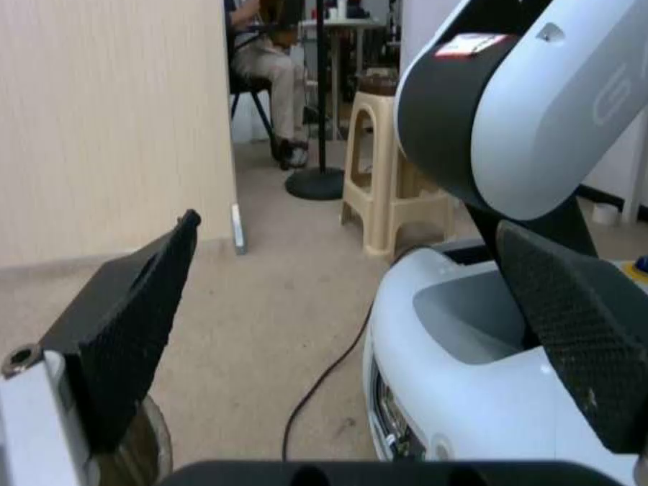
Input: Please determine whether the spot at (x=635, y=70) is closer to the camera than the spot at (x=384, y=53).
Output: Yes.
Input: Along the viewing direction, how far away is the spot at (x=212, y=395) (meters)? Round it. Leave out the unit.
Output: 0.74
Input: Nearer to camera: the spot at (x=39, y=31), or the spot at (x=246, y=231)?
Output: spot at (x=39, y=31)
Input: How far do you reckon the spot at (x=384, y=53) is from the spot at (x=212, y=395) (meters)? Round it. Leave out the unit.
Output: 4.64
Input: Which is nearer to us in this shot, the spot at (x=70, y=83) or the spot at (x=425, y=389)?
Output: spot at (x=425, y=389)
